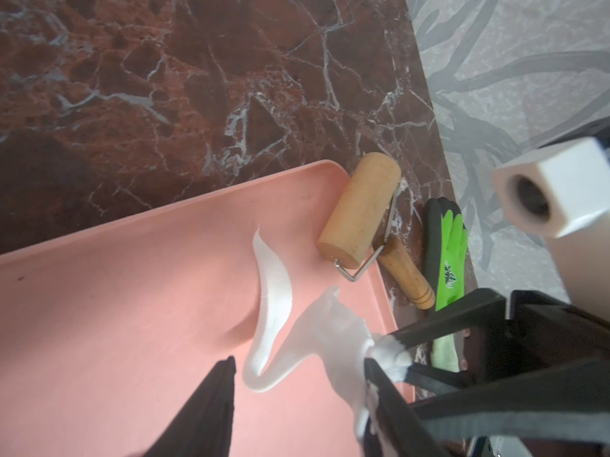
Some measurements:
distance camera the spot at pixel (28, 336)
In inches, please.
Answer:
4.2 inches.
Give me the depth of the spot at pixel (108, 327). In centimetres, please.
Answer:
12.6 centimetres.
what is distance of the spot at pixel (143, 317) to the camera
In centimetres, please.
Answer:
13.6 centimetres.
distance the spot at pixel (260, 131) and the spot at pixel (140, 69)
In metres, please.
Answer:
0.086 metres.
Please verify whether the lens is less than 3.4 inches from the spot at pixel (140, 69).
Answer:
No.
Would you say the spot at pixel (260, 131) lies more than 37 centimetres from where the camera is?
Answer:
No.
